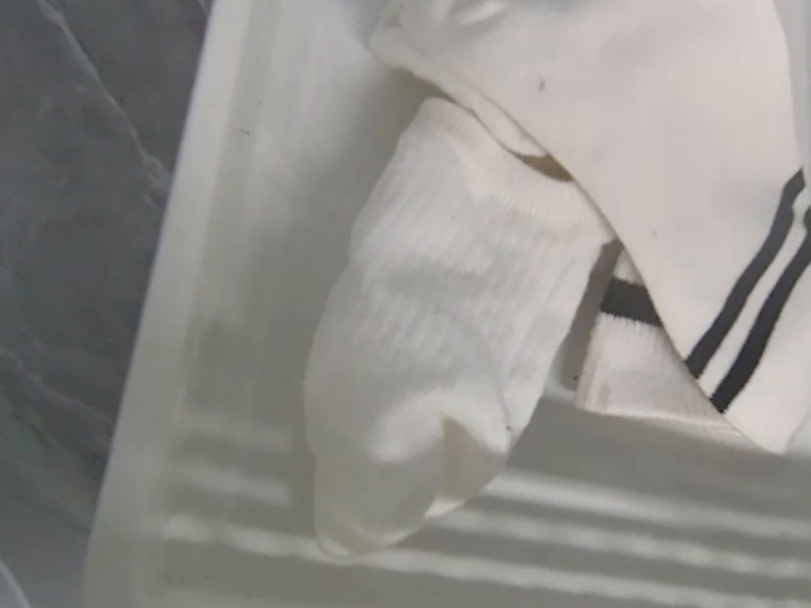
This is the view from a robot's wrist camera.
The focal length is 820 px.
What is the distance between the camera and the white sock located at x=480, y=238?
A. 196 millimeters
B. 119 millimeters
A.
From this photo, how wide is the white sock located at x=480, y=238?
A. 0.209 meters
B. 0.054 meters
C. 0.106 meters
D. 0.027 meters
B.
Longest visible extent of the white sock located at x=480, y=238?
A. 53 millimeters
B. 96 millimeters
B.
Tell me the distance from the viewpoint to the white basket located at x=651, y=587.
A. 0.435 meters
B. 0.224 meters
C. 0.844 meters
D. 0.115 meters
B.
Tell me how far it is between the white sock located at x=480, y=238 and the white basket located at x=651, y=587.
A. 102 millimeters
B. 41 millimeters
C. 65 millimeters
A.
